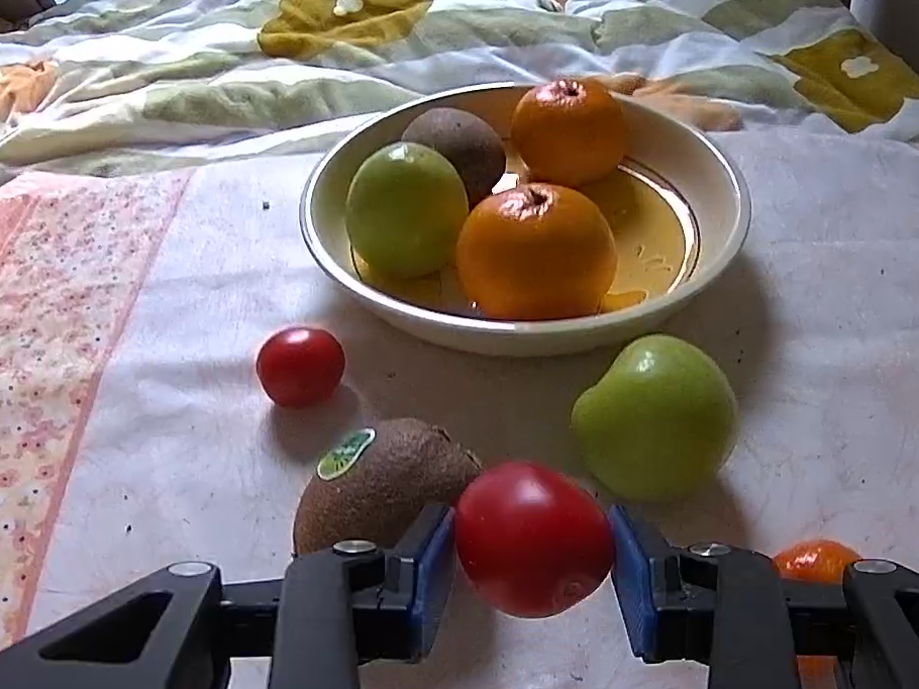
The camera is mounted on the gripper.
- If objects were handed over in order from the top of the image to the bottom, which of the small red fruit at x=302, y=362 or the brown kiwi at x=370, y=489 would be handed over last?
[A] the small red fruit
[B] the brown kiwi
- B
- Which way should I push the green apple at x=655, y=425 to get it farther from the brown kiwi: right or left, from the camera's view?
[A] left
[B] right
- B
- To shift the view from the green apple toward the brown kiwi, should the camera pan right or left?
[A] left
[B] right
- A
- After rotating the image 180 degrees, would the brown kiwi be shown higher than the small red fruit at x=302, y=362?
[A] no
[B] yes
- B
